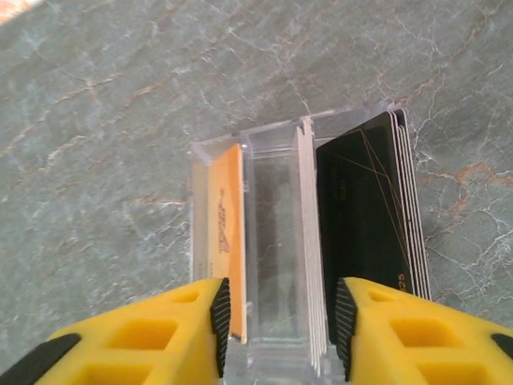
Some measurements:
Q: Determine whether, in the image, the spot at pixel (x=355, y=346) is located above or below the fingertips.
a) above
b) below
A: b
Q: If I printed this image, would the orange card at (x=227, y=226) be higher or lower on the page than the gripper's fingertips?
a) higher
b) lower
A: a
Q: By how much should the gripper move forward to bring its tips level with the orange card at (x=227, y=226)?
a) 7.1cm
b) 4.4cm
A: a
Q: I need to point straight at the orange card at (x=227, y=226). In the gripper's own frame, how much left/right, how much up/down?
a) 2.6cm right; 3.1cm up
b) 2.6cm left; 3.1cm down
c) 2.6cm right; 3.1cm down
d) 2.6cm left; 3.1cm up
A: b
